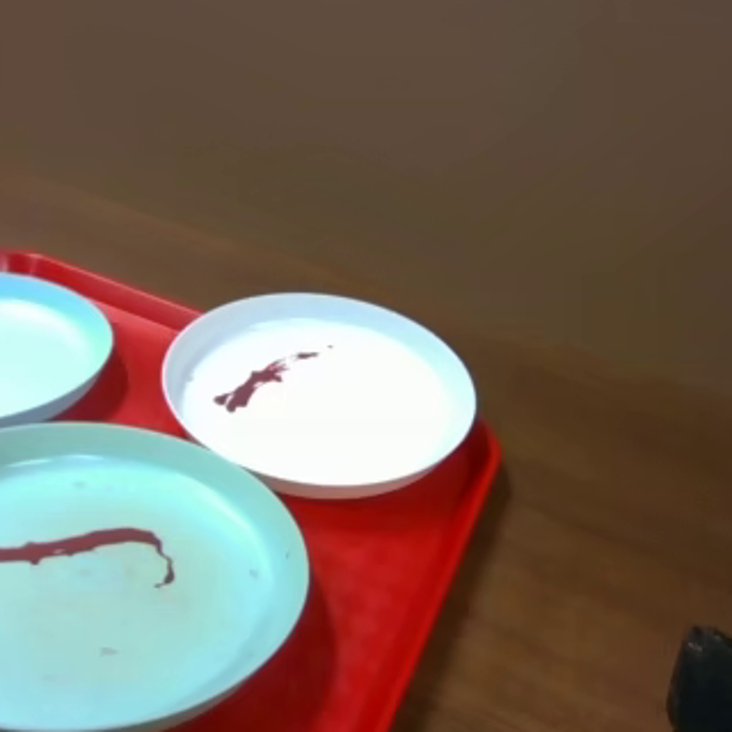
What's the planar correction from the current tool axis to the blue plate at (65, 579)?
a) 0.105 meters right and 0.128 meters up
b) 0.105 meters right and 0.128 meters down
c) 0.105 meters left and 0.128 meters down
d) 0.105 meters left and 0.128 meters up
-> c) 0.105 meters left and 0.128 meters down
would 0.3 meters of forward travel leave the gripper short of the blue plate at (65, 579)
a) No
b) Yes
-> a) No
